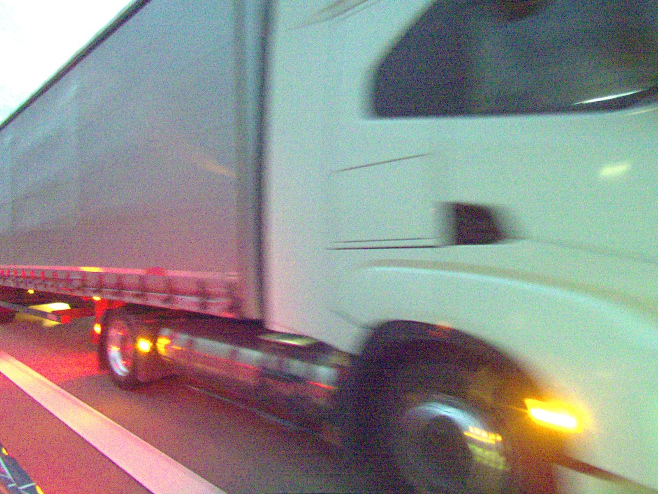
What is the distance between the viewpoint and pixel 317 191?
2.62 metres

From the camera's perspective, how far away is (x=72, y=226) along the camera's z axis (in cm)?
520

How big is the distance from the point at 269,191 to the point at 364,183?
79 cm

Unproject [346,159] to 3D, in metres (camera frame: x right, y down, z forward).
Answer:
(0.11, -0.52, 2.50)

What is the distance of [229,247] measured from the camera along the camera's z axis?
10.3 ft

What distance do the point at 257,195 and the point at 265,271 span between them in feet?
1.75

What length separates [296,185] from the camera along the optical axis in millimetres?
2738

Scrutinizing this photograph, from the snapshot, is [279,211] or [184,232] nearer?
[279,211]

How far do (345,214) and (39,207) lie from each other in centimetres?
578

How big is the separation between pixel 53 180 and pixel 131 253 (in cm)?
233

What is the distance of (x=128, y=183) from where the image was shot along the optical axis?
436 cm

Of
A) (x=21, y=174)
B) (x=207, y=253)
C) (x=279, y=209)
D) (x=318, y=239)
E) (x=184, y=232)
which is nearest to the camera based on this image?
(x=318, y=239)

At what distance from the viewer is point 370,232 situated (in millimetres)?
2359

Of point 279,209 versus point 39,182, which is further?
point 39,182

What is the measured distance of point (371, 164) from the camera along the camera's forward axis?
7.81 feet

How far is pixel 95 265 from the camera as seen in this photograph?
449cm

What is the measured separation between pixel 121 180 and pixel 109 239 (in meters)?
0.65

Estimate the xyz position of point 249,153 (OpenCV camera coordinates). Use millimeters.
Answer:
(-571, -649, 2912)

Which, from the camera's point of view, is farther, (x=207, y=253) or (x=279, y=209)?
(x=207, y=253)

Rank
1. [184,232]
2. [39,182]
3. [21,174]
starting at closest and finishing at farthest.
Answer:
[184,232], [39,182], [21,174]

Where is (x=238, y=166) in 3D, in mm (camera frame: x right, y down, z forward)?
(-697, -601, 3136)

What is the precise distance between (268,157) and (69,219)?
12.5 feet

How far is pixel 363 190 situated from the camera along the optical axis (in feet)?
7.75
